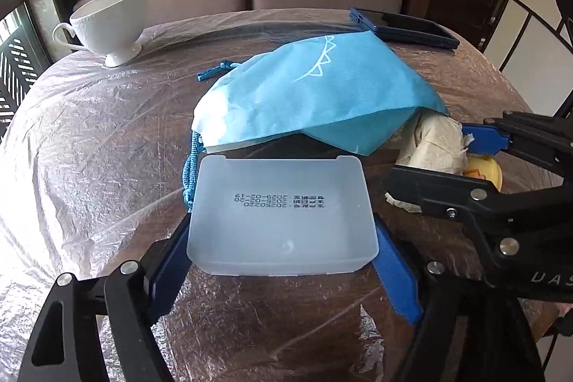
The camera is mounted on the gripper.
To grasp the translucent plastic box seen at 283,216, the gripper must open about five centimetres.
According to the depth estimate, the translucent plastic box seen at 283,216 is ten centimetres from the camera.
